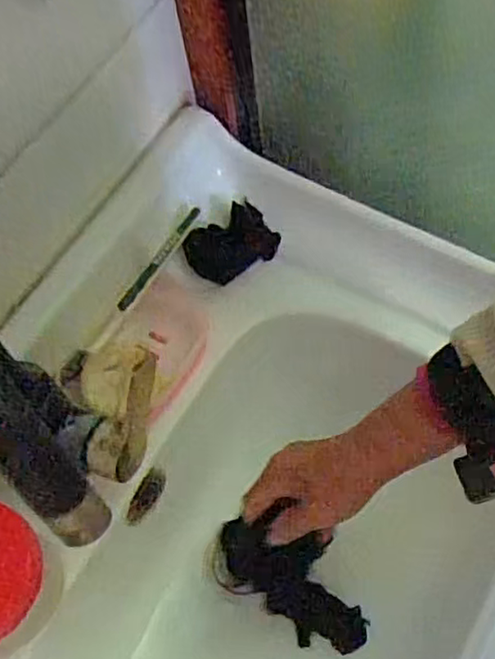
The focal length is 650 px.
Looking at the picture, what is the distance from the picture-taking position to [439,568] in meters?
0.55

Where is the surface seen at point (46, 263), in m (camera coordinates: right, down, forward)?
(-0.155, -0.047, 0.568)

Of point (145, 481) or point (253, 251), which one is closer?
point (145, 481)

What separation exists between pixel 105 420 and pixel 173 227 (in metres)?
0.20

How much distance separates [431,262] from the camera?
573 mm

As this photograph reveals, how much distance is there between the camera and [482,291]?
0.55m

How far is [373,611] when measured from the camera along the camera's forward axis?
21.41 inches

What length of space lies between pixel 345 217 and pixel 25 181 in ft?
0.83

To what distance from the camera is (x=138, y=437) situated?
0.48 metres

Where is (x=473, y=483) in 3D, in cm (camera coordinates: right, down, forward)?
(14.4, 9.6, 38.9)

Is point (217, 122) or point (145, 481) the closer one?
point (145, 481)

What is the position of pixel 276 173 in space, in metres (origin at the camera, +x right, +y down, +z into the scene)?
(0.030, -0.132, 0.613)

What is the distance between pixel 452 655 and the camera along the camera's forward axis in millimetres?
506

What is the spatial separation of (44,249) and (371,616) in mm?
411

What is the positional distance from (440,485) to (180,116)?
0.39m

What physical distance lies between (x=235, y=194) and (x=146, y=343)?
0.512ft

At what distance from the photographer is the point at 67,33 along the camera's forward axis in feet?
1.64

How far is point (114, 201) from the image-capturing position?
57.8 centimetres

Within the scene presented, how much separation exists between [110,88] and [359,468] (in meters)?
0.35

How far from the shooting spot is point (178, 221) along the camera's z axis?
0.60m
